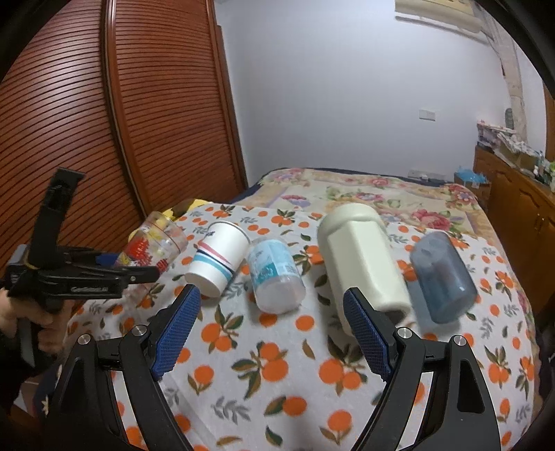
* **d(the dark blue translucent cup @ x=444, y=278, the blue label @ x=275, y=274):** 7.2 inches
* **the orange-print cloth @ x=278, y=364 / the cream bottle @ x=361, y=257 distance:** 5.2 inches
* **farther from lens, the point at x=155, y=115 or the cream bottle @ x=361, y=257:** the point at x=155, y=115
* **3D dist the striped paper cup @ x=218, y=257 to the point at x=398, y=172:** 83.0 inches
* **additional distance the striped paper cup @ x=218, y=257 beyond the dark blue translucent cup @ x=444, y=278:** 3.2 inches
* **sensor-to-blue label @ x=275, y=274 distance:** 8.3 inches
